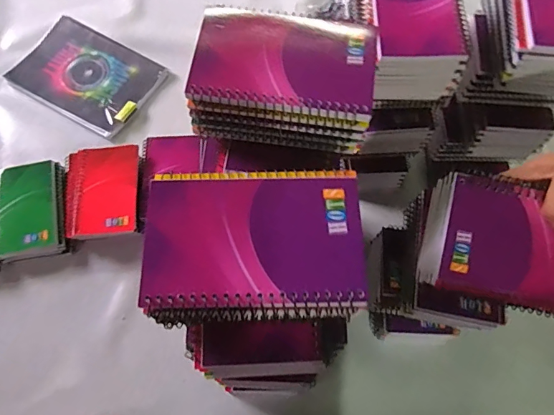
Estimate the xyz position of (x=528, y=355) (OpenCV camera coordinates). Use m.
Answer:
(0.331, 0.195, 0.559)

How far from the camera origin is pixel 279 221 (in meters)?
0.265

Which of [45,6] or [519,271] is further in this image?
[45,6]

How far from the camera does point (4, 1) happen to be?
2.548ft

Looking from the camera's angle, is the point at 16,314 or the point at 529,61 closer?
the point at 529,61

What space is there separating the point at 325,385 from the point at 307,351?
0.295 meters

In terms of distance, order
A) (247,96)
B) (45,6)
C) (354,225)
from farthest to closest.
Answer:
(45,6), (247,96), (354,225)

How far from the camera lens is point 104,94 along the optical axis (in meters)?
0.701

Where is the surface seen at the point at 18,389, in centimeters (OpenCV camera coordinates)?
(-32.3, 22.8, 53.8)

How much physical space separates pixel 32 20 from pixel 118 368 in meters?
0.608

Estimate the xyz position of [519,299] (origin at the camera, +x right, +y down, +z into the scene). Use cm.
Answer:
(18.2, 6.9, 32.0)

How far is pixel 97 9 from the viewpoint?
0.771 meters

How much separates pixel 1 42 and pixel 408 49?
0.688m

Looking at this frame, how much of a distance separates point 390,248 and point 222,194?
10.87 inches

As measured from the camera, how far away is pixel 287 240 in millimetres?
260

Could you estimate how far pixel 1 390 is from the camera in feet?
1.776

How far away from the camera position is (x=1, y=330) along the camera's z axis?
565 mm

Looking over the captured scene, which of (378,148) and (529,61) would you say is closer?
(529,61)

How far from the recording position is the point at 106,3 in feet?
2.537

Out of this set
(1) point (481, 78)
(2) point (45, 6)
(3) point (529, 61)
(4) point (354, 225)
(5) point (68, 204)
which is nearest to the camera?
(4) point (354, 225)

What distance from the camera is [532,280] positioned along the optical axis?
318mm

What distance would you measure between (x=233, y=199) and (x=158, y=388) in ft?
1.228

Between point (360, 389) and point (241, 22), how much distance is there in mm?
442
